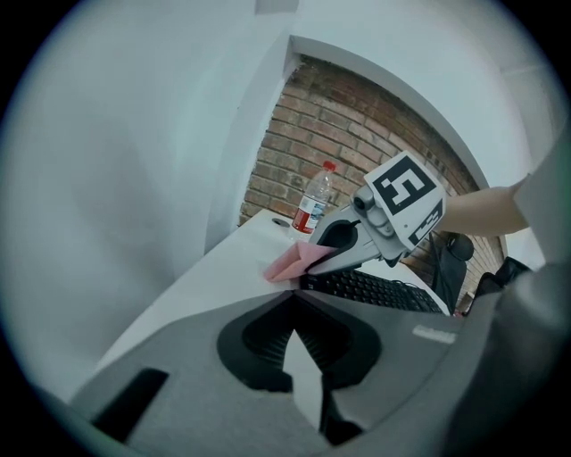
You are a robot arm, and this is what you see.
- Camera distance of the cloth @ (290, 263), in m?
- It's 0.168 meters away.
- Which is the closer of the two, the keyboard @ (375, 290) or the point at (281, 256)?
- The point at (281, 256) is closer.
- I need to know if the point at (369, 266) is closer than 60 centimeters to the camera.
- yes
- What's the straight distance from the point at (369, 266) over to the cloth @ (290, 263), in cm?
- Roughly 35.9 centimeters.
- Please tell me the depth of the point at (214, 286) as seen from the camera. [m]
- Estimated at 0.152 meters.
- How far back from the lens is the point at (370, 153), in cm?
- The point at (370, 153) sits about 46.5 centimeters away.
